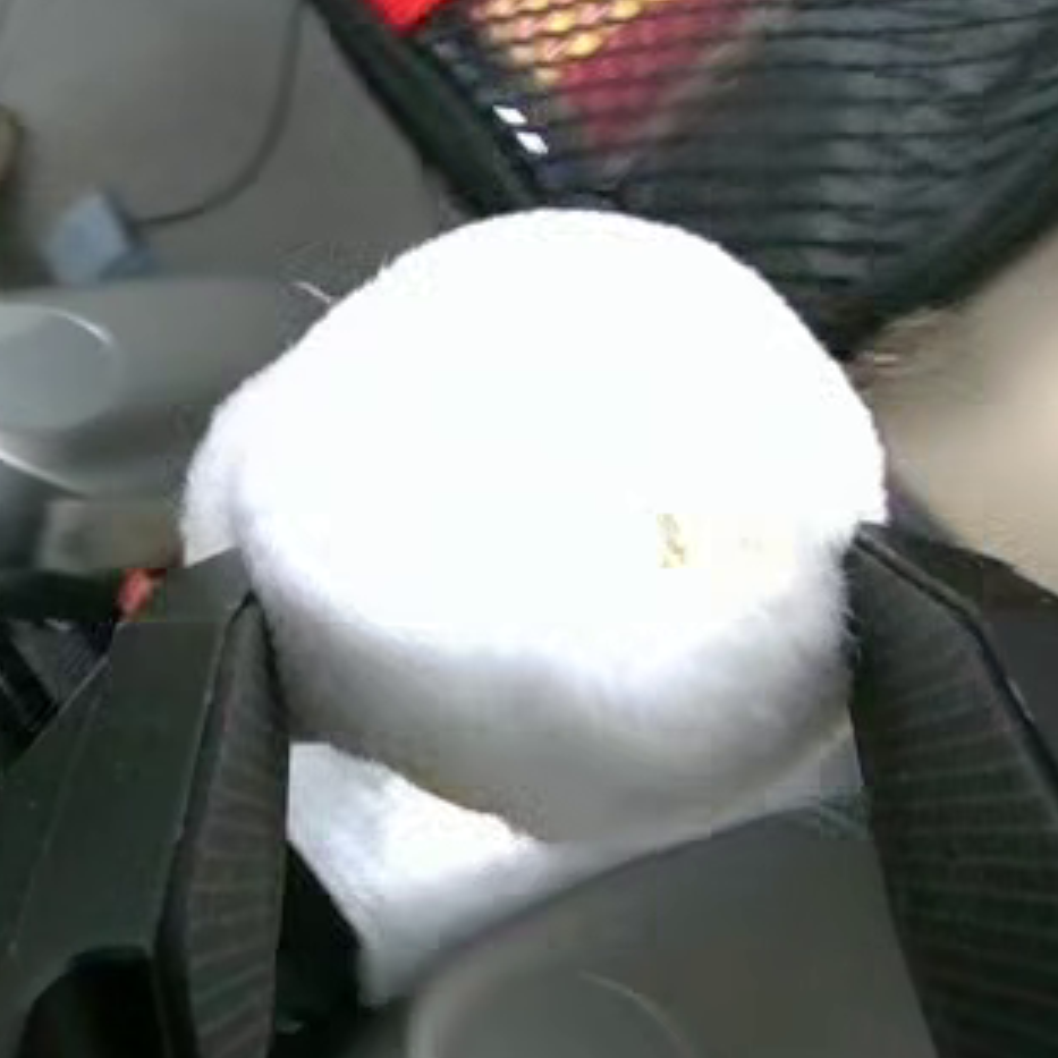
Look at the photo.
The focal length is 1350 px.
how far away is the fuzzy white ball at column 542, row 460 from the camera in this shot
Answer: The fuzzy white ball at column 542, row 460 lies at roughly 8.9 cm from the camera.
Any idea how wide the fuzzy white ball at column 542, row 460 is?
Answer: The real width of the fuzzy white ball at column 542, row 460 is roughly 4.7 cm.
